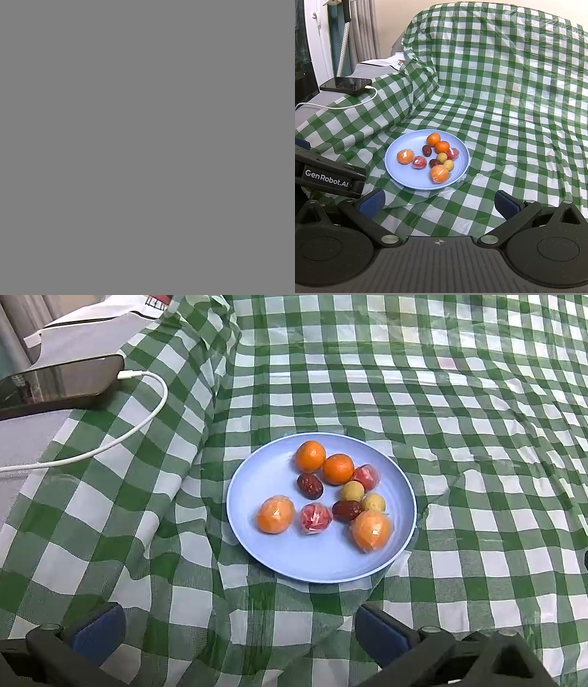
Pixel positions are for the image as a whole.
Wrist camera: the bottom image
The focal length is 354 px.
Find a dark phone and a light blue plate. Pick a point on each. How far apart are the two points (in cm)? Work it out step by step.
Dark phone: pixel (51, 386), depth ≈ 29.2 cm
Light blue plate: pixel (315, 560), depth ≈ 33.6 cm
Offset across the image ≈ 30.8 cm
Depth offset = 33.6 − 29.2 = 4.4 cm
Distance = √(offset across the image² + depth offset²) = √(30.8² + 4.4²) = 31.1 cm
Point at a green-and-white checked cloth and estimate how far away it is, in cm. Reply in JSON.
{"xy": [419, 360], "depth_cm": 52.3}
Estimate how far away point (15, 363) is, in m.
0.65
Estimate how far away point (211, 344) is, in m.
0.47
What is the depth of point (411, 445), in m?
0.42
